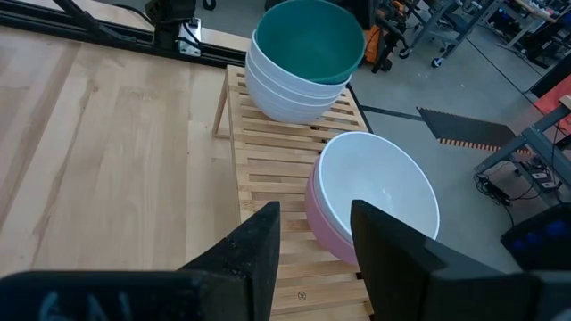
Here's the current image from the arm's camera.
Toward the teal bowl at (310, 38), how far does the pink bowl at (332, 241) need to go in each camera direction: left/right, up/down, forward/back? [millimeters] No need to be exact. Count right and up and forward as positive. Format: JSON
Answer: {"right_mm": -10, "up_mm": 266, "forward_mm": 150}
In the frame, are the gripper jaws left or right of the white bowl at (368, 172)? Format: JSON
Answer: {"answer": "left"}
On the screen, which way vertically is the white bowl at (368, 172) from the pink bowl at (332, 241)? Up or down? Format: JSON
Answer: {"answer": "up"}
